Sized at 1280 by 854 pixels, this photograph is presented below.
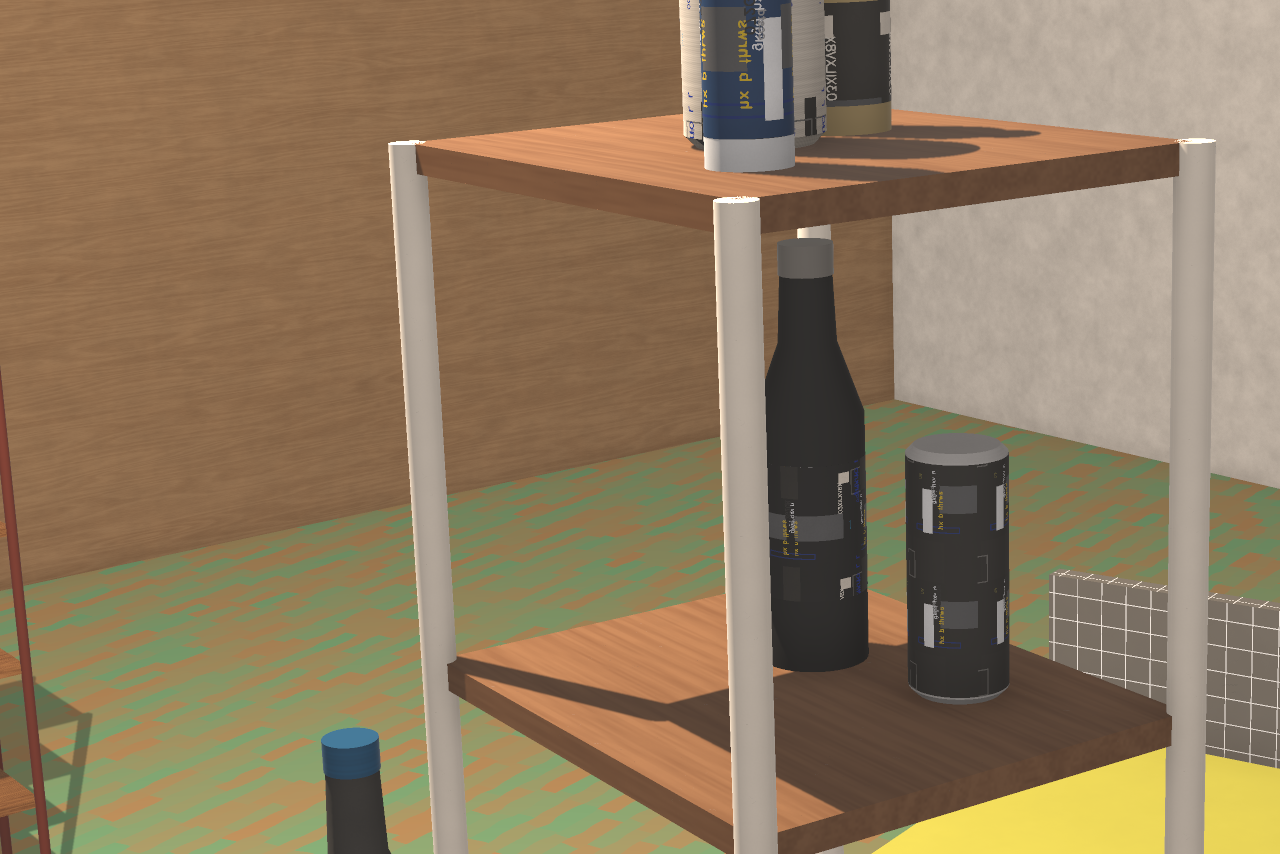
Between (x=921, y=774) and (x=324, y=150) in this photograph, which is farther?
(x=324, y=150)

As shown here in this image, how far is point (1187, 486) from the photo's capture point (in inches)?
45.87

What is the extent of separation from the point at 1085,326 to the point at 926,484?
4.399m

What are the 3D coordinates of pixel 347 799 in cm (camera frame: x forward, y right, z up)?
(122.1, -15.1, -19.3)

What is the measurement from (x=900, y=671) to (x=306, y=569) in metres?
3.627

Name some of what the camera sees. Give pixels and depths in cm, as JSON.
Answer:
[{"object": "can", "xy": [957, 567], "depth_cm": 120.4}]

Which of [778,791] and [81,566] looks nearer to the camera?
[778,791]

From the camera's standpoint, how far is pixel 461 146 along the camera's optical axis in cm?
123.5

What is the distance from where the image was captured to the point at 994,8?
5.568 meters

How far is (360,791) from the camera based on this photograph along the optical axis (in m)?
1.222

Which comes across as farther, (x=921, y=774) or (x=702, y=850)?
(x=702, y=850)

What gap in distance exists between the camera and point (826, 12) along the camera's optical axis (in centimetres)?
120.0

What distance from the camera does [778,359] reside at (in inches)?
49.76

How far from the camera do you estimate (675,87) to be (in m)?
5.523

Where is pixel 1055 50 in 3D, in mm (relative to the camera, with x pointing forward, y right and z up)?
(5432, 955, 866)

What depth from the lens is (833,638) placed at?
50.38 inches

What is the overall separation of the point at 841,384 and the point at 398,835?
2.333 meters

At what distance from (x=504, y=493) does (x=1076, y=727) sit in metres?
4.178
